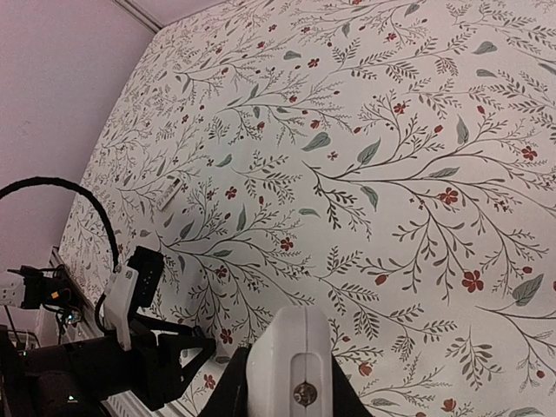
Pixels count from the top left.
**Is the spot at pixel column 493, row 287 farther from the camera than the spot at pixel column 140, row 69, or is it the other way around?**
the spot at pixel column 140, row 69

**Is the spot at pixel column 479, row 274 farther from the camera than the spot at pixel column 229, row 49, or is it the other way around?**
the spot at pixel column 229, row 49

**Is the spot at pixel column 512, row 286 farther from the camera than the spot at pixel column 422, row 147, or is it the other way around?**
the spot at pixel column 422, row 147

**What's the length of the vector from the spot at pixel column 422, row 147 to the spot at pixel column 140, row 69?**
approx. 742 millimetres

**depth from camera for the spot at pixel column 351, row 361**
approx. 229 millimetres

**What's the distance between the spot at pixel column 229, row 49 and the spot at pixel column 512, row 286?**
approx. 526 millimetres

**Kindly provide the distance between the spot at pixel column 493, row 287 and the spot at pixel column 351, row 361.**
approx. 135 millimetres

